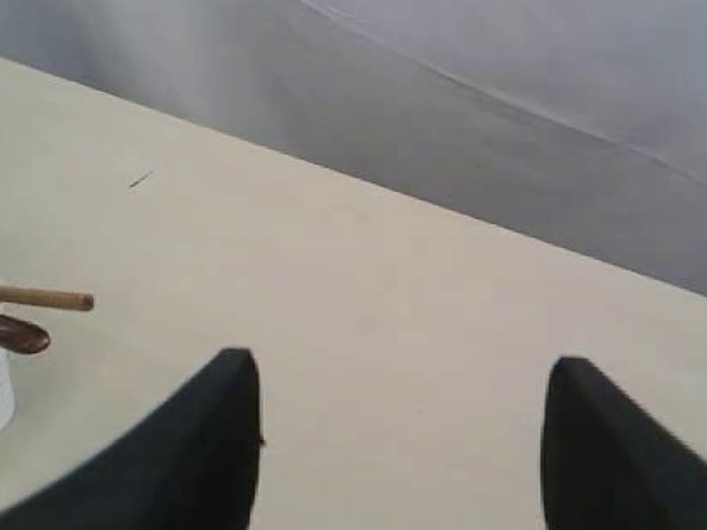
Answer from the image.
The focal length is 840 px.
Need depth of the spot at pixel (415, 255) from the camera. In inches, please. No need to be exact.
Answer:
Approx. 22 inches.
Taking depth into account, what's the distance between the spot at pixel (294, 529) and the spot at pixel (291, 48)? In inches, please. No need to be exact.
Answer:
Approx. 25 inches.
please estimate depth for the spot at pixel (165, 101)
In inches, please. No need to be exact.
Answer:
Approx. 42 inches.
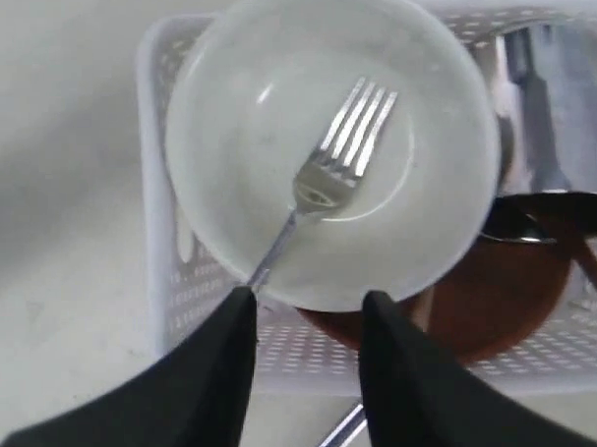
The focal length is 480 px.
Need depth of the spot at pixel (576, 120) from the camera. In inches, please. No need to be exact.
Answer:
Approx. 7 inches.
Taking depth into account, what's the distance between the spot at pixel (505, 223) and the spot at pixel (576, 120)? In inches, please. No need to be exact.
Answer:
Approx. 2 inches.
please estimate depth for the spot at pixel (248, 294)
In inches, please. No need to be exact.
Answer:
Approx. 4 inches.
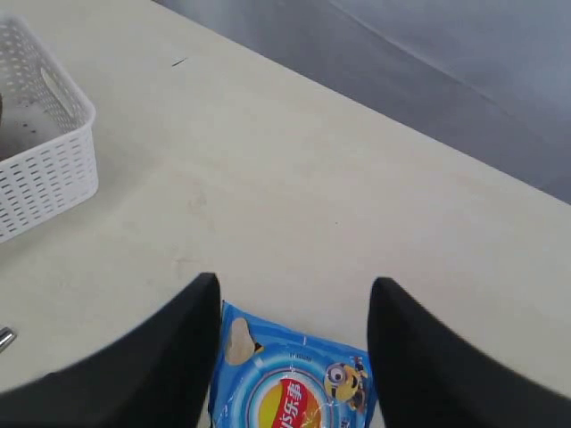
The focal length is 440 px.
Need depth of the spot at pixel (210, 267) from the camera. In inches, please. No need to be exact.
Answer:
Approx. 14 inches.
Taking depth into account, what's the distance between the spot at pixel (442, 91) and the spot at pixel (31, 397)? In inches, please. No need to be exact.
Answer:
Approx. 31 inches.
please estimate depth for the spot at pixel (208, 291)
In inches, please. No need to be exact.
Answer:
Approx. 4 inches.
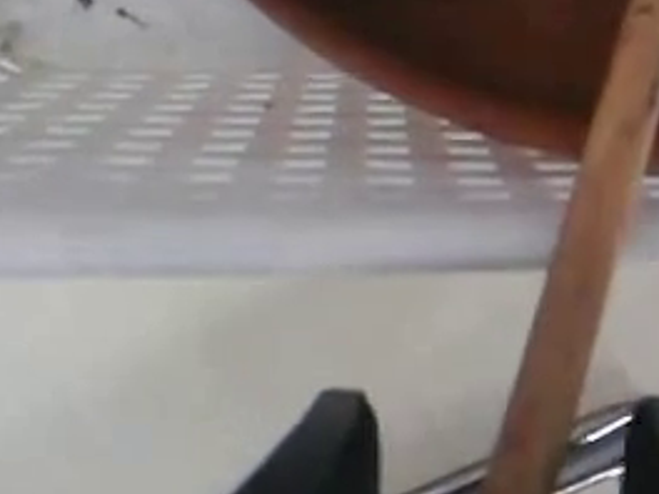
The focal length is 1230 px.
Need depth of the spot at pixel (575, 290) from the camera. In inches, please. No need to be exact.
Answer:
Approx. 4 inches.
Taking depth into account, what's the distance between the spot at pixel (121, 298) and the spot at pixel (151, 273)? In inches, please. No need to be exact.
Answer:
Approx. 4 inches.
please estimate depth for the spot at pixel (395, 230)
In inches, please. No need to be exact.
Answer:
Approx. 5 inches.
